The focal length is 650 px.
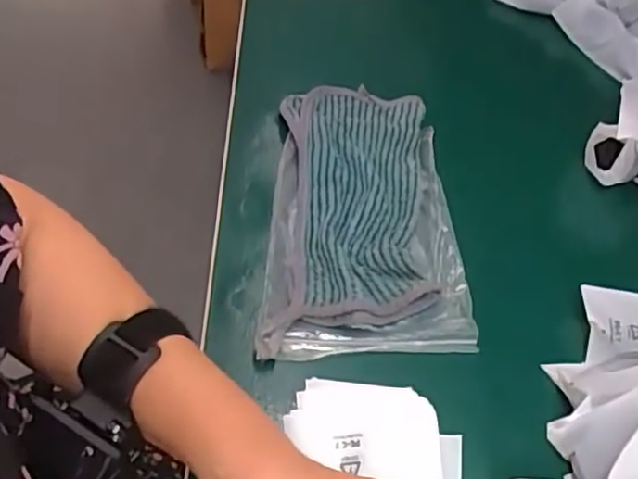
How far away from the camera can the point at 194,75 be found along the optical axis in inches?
94.17

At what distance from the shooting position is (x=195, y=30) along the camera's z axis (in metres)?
2.272

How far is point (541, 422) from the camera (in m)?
0.416

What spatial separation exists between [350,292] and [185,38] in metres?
2.090

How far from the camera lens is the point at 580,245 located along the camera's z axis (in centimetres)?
54.1

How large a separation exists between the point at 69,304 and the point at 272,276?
0.138m

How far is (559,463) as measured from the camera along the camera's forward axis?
401 millimetres

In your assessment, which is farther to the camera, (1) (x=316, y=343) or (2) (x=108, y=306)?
(1) (x=316, y=343)

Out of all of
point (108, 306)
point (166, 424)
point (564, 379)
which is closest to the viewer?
point (166, 424)

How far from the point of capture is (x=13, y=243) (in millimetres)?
323

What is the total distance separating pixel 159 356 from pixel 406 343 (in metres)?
0.171

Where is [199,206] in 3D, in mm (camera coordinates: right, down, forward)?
(-512, -147, 2862)

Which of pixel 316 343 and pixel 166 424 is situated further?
pixel 316 343

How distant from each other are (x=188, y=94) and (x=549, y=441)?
227.8 cm

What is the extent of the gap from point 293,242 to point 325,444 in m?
0.153

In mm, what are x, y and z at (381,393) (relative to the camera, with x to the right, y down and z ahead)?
(39, 94, 394)

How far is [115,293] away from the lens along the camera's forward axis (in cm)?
36.4

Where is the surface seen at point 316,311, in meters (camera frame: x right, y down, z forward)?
(0.000, 0.048, 0.436)

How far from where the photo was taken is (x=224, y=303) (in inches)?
17.38

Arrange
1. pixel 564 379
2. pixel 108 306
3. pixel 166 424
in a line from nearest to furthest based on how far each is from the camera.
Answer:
pixel 166 424 < pixel 108 306 < pixel 564 379

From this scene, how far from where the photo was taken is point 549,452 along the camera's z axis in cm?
40.5

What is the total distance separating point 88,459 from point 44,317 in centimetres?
8.2
